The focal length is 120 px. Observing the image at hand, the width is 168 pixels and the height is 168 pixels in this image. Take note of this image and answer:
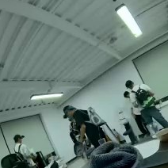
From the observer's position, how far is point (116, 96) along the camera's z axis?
4165mm

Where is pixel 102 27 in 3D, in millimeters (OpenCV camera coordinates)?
(369, -1282, 2712)

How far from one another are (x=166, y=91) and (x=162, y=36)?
1807 mm

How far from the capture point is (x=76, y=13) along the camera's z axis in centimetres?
217.4

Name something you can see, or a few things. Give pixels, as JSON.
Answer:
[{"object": "cloth", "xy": [113, 157]}]

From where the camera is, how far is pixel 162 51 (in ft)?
11.294

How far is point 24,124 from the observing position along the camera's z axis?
4.438m

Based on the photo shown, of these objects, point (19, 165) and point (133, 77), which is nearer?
point (19, 165)

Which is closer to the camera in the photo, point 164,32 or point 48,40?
point 48,40

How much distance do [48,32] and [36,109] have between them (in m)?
3.494

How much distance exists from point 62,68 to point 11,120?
2.759 metres

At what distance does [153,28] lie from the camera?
319.6 cm

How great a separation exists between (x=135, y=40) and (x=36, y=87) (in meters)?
3.237

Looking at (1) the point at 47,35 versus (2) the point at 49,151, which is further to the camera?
(2) the point at 49,151

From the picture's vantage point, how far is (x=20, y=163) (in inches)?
64.46

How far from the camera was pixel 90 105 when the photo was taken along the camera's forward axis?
15.596ft

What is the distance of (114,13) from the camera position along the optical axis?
7.898 ft

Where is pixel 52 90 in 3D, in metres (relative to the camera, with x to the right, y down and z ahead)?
(-1.195, 0.230, 4.710)
